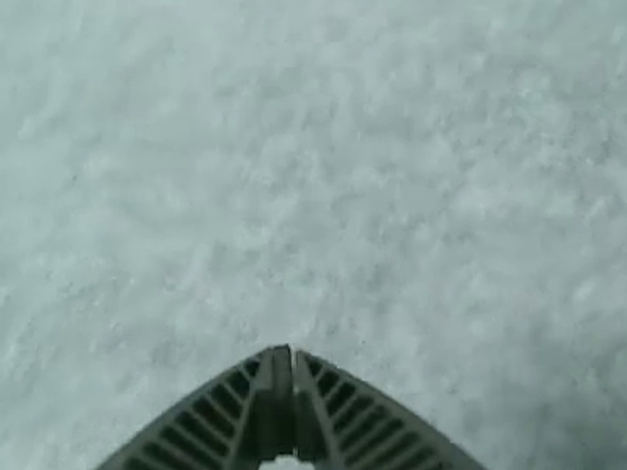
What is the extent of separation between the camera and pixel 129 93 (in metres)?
0.388

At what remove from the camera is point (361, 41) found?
37.0 centimetres

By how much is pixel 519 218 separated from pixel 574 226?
0.022m

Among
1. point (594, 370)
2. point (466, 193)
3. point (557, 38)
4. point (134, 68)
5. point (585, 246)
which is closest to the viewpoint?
point (594, 370)

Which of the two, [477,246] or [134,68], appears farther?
[134,68]

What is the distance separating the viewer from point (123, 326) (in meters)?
0.304

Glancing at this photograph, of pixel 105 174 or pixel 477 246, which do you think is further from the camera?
pixel 105 174

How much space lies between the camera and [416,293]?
11.10 inches

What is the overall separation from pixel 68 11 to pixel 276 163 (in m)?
0.199

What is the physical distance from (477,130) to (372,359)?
120 mm

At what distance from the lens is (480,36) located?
0.353 meters

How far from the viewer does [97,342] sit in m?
0.303

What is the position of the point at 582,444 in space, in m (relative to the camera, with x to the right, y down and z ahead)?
(0.091, 0.071, 0.236)

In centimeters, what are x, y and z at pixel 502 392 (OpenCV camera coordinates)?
(6.8, 5.7, 25.2)

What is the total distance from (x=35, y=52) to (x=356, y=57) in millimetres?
198

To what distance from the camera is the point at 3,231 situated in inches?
13.85

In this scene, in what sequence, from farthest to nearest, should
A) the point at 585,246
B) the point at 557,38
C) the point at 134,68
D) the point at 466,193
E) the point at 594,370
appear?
the point at 134,68
the point at 557,38
the point at 466,193
the point at 585,246
the point at 594,370

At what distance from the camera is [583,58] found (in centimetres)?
33.0

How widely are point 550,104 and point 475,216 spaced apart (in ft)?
0.229

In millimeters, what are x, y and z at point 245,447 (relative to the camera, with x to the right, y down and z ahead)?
(-10, 32, 108)

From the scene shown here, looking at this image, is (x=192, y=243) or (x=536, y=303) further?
(x=192, y=243)

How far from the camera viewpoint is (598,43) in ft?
1.095

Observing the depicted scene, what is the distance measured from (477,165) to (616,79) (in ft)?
0.254
